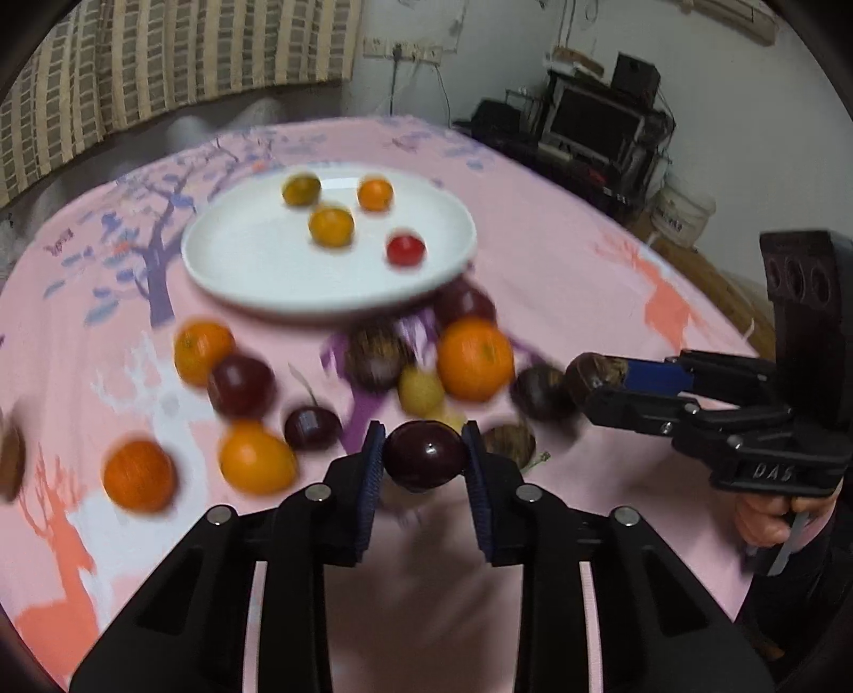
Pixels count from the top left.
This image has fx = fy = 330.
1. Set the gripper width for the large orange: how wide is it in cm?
The large orange has a width of 4.2 centimetres.
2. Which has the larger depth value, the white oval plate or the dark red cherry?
Looking at the white oval plate and the dark red cherry, the one further back is the white oval plate.
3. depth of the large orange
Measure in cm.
The camera is separated from the large orange by 16.9 centimetres.
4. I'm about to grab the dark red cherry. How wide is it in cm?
The dark red cherry measures 2.9 centimetres across.
